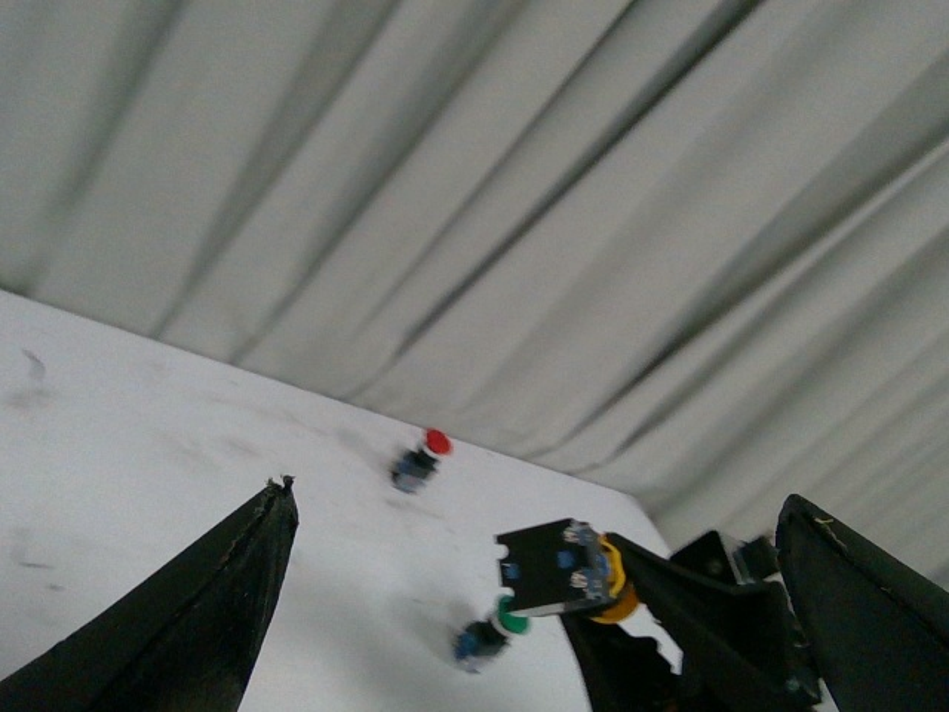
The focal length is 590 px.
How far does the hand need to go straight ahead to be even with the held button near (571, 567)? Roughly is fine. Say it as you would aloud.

three inches

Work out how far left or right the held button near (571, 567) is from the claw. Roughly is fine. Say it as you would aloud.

right by one inch

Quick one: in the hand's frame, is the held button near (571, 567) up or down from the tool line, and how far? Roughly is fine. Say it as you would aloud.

down by five inches

